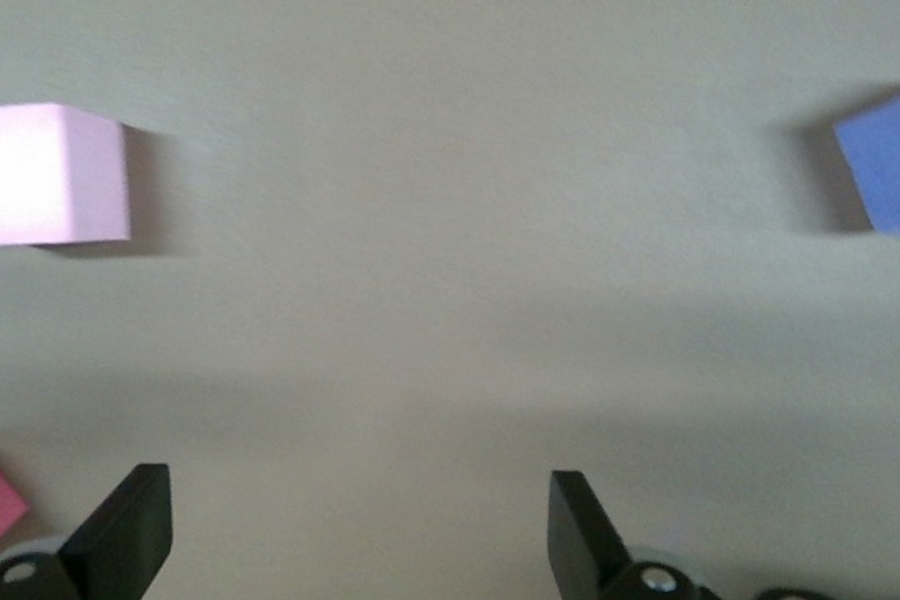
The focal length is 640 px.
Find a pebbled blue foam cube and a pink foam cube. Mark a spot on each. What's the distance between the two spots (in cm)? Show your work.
Pebbled blue foam cube: pixel (880, 140), depth ≈ 31.3 cm
Pink foam cube: pixel (33, 173), depth ≈ 28.9 cm
Difference in the image plane ≈ 40.3 cm
Depth difference = 31.3 - 28.9 = 2.4 cm
Total distance = √(difference in the image plane² + depth difference²) = √(40.3² + 2.4²) = 40.4 cm
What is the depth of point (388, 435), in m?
0.35
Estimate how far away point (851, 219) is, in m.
0.34
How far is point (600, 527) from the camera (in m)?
0.12
